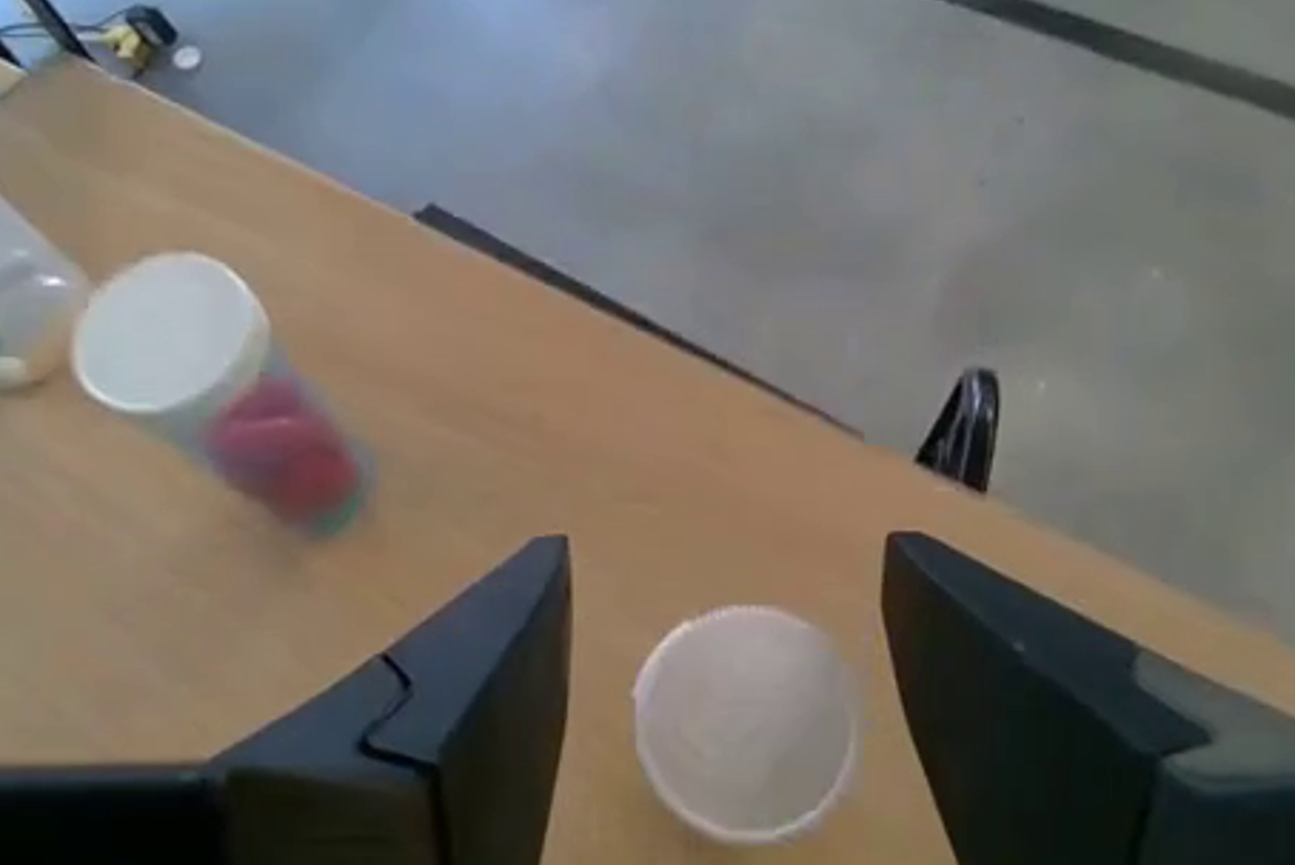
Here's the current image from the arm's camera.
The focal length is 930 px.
What's the depth to the white cap seen at (745, 715)?
Answer: Around 107 mm.
What would you say the width of the white cap seen at (745, 715) is?
Answer: Around 25 mm.
